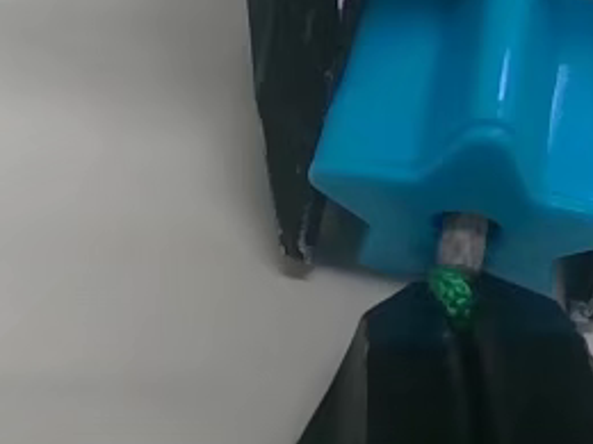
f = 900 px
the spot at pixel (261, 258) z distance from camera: 0.110 m.
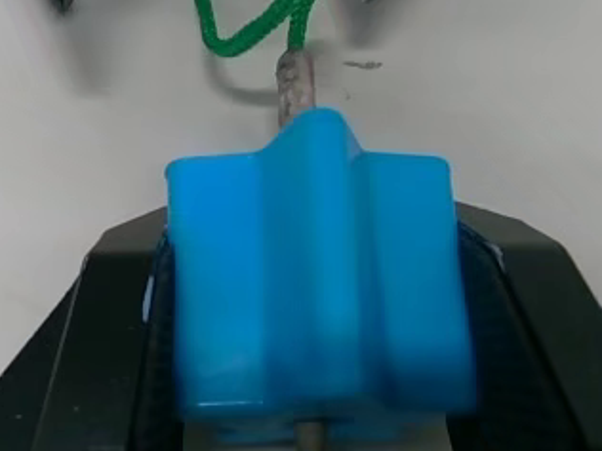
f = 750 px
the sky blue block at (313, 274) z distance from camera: 0.071 m.
